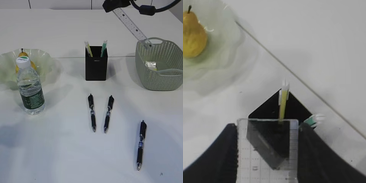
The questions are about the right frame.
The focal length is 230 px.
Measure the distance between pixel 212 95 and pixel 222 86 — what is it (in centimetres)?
2.6

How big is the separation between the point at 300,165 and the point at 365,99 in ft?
1.315

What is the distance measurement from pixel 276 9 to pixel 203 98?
28.4 centimetres

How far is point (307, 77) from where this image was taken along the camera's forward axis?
18.74 inches

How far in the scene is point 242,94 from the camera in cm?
44.2

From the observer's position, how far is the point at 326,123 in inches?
17.13

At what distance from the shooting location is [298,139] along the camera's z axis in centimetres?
10.9

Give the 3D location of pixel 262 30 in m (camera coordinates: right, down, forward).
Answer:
(-0.027, -0.142, 0.519)

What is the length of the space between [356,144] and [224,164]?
1.268 feet

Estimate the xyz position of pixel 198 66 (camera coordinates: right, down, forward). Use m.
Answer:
(-0.154, -0.052, 0.455)

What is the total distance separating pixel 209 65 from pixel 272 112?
0.186 meters

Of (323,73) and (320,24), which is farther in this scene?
(320,24)

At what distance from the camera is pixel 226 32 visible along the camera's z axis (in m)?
0.466

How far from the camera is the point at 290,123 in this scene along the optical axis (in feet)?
0.396

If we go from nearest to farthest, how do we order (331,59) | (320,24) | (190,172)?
(190,172)
(331,59)
(320,24)

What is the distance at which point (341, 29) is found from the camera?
54.4 centimetres

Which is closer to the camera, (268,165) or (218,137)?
(218,137)

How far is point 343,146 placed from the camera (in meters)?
0.419

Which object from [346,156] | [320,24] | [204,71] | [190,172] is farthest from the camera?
[320,24]

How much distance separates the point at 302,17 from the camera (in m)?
0.549

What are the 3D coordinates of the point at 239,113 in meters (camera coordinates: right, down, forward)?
(-0.065, 0.041, 0.424)

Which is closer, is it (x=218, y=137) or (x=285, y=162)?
(x=218, y=137)

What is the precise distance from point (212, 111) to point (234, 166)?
332mm
